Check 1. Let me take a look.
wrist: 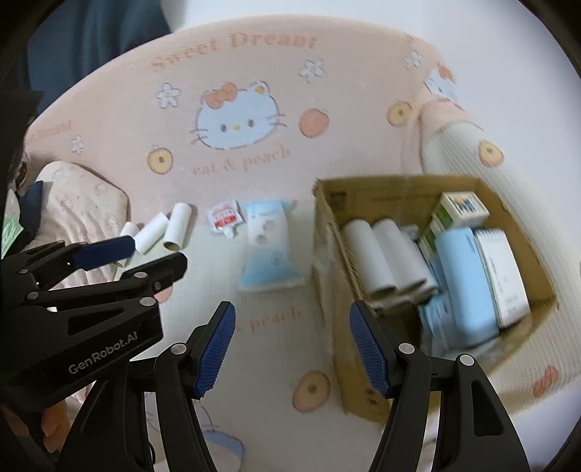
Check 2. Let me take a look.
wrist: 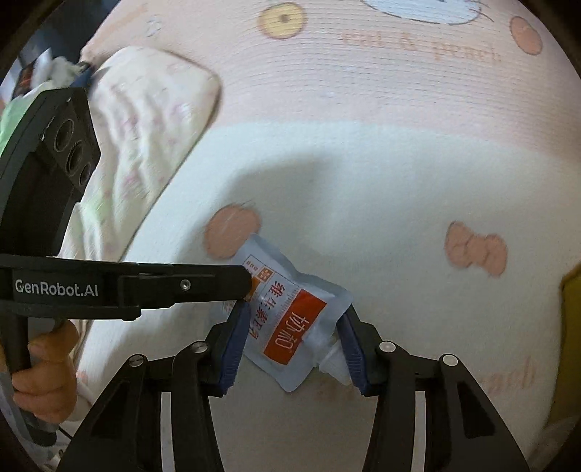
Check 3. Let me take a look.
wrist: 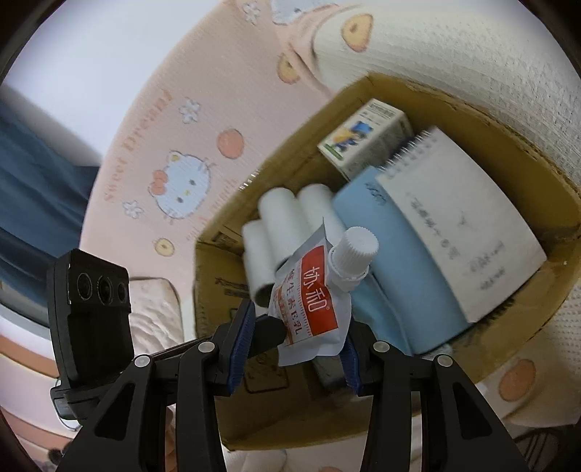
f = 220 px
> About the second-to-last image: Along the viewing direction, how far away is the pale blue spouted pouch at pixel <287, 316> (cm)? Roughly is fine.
11 centimeters
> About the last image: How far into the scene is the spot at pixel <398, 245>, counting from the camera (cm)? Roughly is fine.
13 centimeters
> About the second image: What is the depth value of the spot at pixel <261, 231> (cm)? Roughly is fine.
19 centimeters
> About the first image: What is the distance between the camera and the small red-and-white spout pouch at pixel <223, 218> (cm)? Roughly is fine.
44 centimeters
